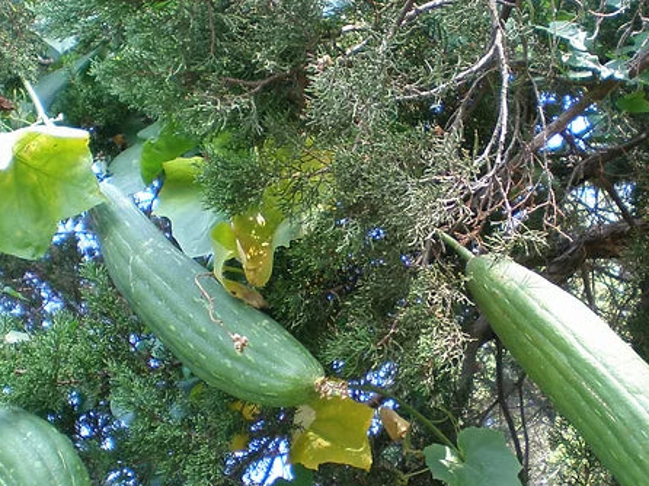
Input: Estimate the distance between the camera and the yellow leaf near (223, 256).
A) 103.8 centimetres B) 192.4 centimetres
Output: A
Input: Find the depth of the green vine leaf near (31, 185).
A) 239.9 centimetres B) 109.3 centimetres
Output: B
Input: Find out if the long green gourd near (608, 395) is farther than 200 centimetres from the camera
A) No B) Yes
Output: A
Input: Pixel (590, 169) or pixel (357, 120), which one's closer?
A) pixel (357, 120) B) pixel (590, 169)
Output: A
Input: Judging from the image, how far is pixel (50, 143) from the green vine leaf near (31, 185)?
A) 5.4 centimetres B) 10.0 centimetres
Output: A
